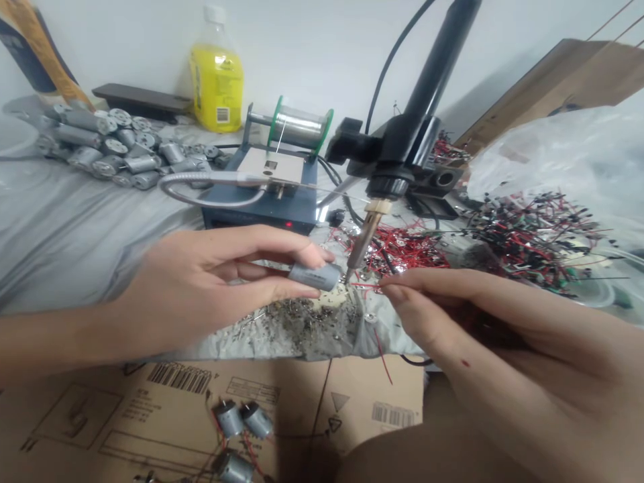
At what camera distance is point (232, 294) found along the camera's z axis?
0.361 ft

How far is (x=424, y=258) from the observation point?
323 mm

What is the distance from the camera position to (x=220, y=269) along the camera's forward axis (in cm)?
14.1

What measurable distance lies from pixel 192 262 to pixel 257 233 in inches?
1.44

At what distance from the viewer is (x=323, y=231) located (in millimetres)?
299

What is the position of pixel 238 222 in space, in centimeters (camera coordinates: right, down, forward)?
(-8.5, -2.6, 20.3)

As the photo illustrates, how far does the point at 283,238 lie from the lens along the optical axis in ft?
0.358

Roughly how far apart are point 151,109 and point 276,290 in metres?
0.536

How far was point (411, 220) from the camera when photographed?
1.281ft

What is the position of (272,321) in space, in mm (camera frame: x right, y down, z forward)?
(-47, 100, 194)

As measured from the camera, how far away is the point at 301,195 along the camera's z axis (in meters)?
0.232

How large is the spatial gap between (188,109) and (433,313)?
564mm

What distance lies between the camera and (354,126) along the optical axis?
118 millimetres

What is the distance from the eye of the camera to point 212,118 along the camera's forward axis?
0.366 metres

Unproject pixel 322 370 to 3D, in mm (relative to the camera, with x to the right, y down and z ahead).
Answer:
(-2, 243, 308)
